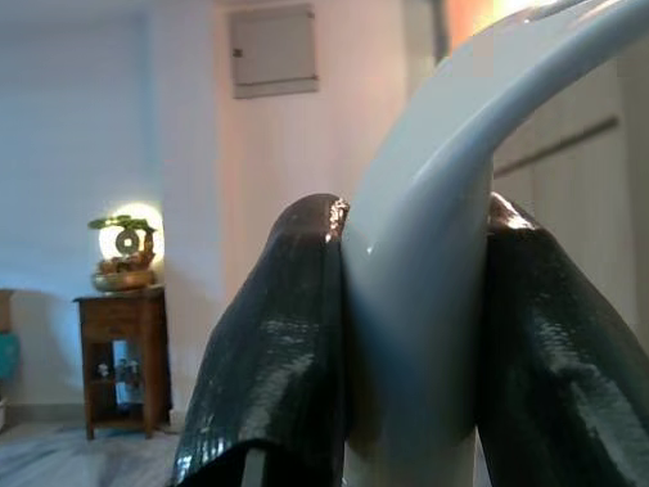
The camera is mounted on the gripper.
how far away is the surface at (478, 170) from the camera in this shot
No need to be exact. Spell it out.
Six centimetres.

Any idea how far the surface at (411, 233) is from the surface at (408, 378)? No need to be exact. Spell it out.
Two centimetres.

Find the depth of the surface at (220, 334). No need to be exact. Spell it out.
Six centimetres.

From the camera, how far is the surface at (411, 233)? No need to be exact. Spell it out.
Six centimetres.

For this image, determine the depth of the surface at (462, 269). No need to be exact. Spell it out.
Six centimetres.

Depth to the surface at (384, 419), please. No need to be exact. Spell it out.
Seven centimetres.

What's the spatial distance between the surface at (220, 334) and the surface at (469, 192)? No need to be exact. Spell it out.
Three centimetres.

